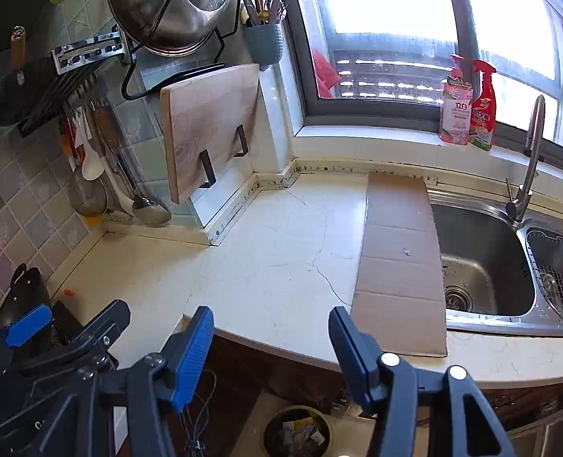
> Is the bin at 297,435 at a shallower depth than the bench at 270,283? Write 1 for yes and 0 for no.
0
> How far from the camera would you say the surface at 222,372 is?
roughly 61.4 centimeters
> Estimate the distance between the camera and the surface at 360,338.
roughly 9.0 centimeters
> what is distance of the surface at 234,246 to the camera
roughly 54.2 centimeters
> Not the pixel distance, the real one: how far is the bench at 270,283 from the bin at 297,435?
roughly 67.8 centimeters
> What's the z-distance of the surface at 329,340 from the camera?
roughly 33.6 centimeters
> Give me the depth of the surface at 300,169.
roughly 76.0 centimeters
